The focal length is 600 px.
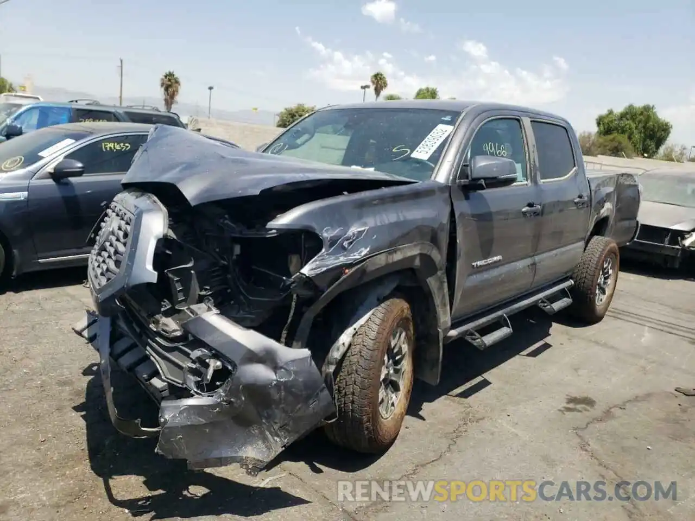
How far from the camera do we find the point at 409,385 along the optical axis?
3.62 m

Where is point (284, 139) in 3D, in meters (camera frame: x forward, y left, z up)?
(4.89, 0.51, 0.98)

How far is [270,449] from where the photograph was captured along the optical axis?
8.84 feet

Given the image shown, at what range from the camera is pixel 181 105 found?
69750mm

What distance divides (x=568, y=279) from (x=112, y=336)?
449 cm

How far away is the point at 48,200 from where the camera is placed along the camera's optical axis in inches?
232

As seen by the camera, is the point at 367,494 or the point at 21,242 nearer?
the point at 367,494

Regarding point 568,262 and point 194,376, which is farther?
point 568,262

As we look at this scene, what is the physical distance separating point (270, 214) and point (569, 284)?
383cm

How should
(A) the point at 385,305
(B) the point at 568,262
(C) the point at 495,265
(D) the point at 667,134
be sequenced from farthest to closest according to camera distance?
(D) the point at 667,134 > (B) the point at 568,262 > (C) the point at 495,265 > (A) the point at 385,305

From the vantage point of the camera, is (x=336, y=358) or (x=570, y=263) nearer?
(x=336, y=358)

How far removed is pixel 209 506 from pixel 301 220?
142 centimetres

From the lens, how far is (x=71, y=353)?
4527mm

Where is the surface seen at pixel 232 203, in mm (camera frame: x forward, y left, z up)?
(2980, 567, 283)

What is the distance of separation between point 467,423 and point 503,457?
43cm

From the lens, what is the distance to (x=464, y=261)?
3896 millimetres

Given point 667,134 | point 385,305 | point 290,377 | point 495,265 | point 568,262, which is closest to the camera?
point 290,377

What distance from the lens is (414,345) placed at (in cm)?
374

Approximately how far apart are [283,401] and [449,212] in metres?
1.66

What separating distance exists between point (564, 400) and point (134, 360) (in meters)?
3.13

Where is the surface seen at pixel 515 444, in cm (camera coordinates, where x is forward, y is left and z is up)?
(376, -105, -115)

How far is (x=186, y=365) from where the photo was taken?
8.96 ft

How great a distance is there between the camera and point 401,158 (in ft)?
13.1
